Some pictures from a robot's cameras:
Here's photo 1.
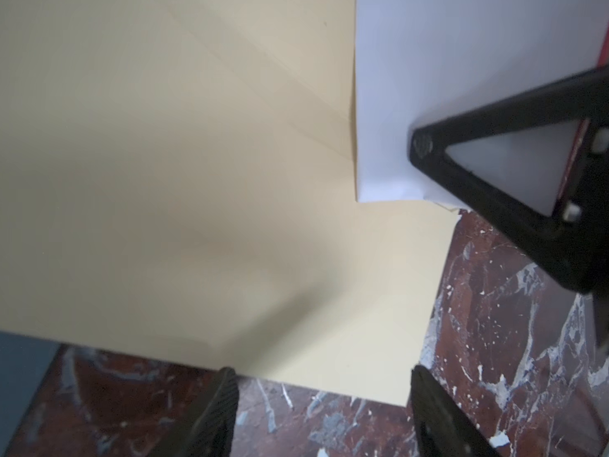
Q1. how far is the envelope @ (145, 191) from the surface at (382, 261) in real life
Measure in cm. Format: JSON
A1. {"value_cm": 10.5}

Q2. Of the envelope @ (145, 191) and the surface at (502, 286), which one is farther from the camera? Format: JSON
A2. {"value": "surface at (502, 286)"}

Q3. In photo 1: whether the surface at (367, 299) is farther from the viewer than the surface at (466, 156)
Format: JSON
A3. {"value": true}

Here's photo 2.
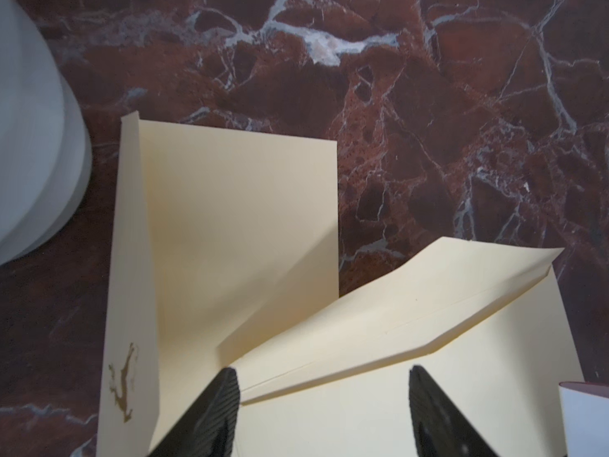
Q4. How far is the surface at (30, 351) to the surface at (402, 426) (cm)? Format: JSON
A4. {"value_cm": 18.2}

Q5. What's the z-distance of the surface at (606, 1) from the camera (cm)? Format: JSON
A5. {"value_cm": 22.6}

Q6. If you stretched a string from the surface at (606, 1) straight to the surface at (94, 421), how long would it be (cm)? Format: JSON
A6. {"value_cm": 46.1}

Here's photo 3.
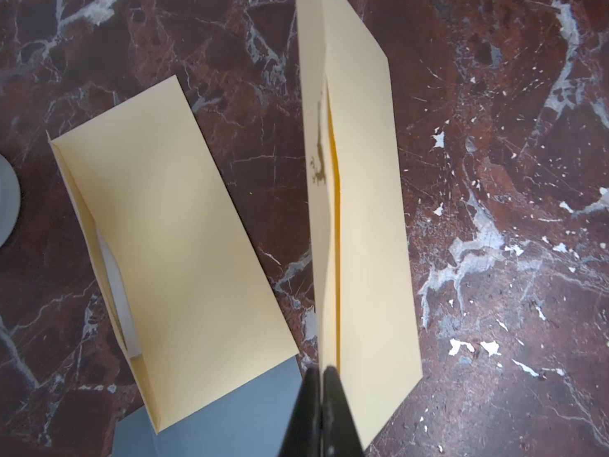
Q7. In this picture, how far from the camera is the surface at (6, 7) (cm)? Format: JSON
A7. {"value_cm": 25.2}

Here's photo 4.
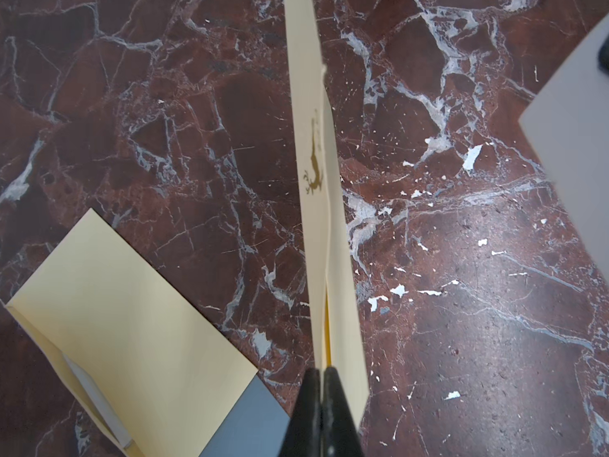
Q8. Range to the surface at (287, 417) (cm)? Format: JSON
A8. {"value_cm": 22.5}

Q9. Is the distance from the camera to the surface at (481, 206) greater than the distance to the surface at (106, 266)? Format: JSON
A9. {"value": false}

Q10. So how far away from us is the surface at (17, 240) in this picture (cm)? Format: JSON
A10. {"value_cm": 29.4}

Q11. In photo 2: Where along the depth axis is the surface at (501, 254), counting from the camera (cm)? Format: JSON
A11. {"value_cm": 17.7}

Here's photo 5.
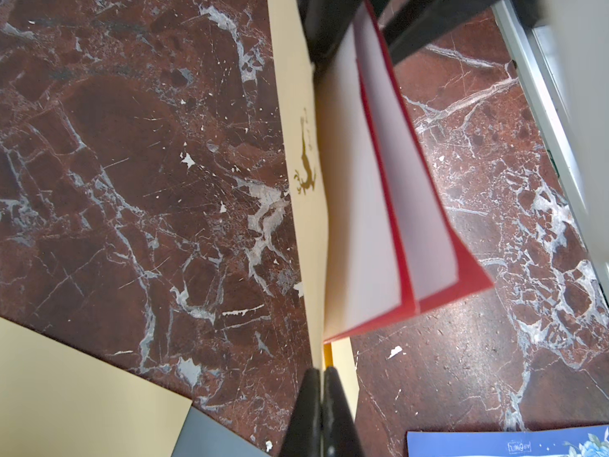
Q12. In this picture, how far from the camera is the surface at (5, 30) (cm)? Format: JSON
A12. {"value_cm": 27.2}

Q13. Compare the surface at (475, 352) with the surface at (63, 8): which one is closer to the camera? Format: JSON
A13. {"value": "surface at (475, 352)"}

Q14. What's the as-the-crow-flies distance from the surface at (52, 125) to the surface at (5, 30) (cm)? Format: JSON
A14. {"value_cm": 10.4}

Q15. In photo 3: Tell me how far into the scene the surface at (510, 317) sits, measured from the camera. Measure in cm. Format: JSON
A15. {"value_cm": 18.4}

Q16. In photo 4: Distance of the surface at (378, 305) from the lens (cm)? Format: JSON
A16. {"value_cm": 23.2}

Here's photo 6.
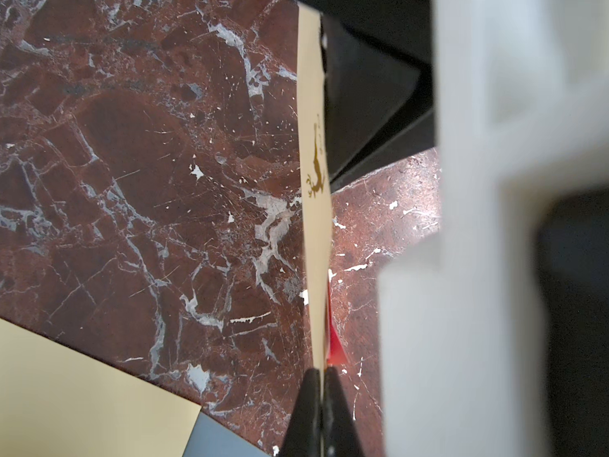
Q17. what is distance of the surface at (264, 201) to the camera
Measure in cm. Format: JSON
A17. {"value_cm": 24.7}

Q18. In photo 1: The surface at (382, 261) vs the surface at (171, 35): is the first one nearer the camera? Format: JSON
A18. {"value": false}

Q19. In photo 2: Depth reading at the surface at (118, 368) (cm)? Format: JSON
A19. {"value_cm": 12.0}

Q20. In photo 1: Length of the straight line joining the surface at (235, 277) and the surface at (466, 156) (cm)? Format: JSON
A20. {"value_cm": 10.4}

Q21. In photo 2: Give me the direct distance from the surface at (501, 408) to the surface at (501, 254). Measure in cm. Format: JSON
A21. {"value_cm": 8.9}

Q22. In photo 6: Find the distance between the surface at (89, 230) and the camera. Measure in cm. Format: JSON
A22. {"value_cm": 24.8}

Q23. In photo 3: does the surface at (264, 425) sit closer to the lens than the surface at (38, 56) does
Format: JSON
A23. {"value": true}

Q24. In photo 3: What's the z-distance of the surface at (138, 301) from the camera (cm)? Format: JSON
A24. {"value_cm": 21.2}

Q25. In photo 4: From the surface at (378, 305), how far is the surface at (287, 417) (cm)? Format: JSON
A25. {"value_cm": 11.0}

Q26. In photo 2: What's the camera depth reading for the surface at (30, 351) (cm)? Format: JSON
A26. {"value_cm": 12.9}

